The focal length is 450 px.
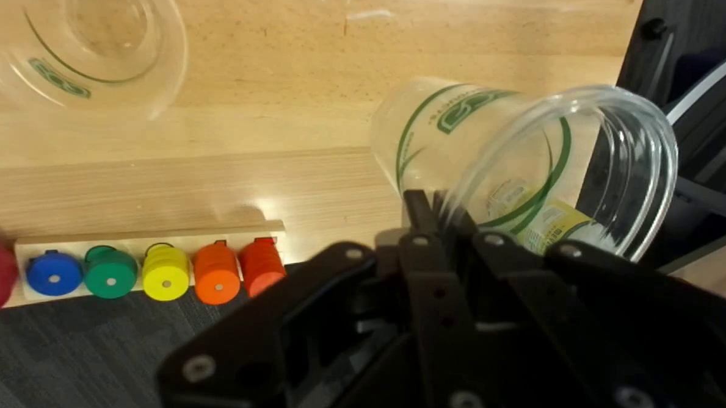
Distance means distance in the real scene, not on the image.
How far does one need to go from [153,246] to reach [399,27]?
11.10 inches

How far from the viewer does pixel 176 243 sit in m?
0.390

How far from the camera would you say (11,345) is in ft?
3.870

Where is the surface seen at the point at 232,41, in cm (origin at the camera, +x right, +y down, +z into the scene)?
(-10.0, -12.4, 34.3)

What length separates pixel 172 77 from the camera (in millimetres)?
339

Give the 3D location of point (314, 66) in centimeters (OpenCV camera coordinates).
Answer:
(-4.1, -11.5, 37.4)

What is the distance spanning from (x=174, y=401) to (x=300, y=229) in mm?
366

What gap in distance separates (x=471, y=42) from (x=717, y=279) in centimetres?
163.5

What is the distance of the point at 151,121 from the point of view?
0.348 m

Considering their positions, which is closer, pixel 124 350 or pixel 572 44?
pixel 572 44

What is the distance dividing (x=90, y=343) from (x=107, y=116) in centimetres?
117.0

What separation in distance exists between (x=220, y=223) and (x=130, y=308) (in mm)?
1025

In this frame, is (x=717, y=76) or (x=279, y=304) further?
(x=717, y=76)

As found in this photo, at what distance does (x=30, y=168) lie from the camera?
0.332 metres

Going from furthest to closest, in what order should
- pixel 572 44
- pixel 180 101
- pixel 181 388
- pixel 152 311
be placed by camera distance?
pixel 152 311, pixel 572 44, pixel 180 101, pixel 181 388

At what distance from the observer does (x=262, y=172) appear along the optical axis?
39.9 cm

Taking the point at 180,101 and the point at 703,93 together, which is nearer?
the point at 180,101

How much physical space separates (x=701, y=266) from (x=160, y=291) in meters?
1.787

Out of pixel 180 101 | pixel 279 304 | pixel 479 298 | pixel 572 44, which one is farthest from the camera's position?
pixel 572 44

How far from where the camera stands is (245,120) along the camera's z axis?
373 mm

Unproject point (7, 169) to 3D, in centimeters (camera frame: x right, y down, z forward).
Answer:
(-25.9, -2.5, 32.6)

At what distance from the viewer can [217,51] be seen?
342 millimetres

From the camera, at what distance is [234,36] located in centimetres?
34.2
